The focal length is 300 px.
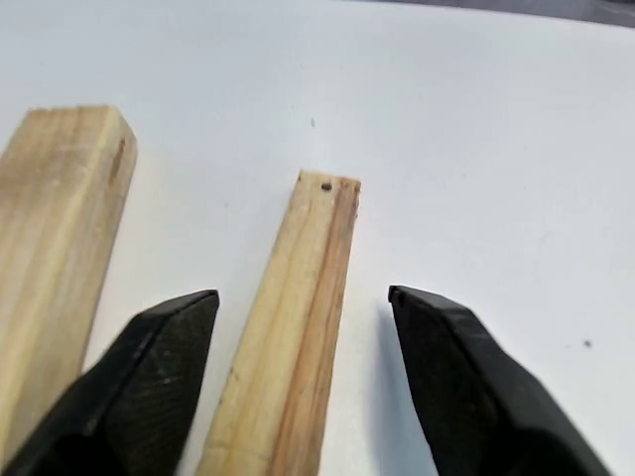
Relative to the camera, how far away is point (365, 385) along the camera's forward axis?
0.096 meters

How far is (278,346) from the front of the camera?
8.4cm

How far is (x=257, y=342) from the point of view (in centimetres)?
8.4

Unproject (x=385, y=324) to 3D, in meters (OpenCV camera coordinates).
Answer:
(0.025, 0.023, 0.106)

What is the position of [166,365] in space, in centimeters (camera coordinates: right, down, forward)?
(-3.3, 2.4, 6.7)

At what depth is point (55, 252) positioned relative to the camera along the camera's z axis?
9.2 cm

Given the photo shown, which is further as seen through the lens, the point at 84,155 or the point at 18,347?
the point at 84,155

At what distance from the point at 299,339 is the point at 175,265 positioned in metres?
0.062

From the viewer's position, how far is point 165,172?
0.136 meters

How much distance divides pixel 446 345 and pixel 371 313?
0.138ft

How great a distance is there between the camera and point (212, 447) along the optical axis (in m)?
0.073

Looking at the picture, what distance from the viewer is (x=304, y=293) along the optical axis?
92mm

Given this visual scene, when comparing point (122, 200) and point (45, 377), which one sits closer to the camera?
point (45, 377)

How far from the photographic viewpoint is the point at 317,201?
0.356 ft

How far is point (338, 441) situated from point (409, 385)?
27mm

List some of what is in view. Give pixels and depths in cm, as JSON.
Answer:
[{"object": "thin crossbar", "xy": [297, 326], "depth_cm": 8.6}]

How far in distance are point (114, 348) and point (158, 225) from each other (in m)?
0.073
